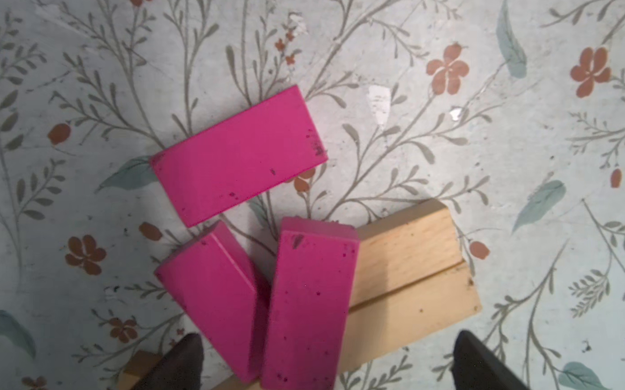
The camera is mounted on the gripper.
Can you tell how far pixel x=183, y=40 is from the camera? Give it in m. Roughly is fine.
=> 0.11
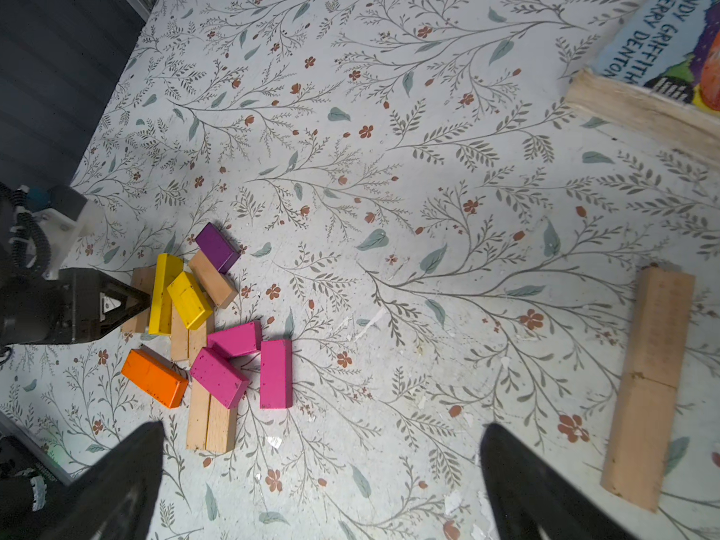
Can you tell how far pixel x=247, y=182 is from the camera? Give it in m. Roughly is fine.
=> 0.40
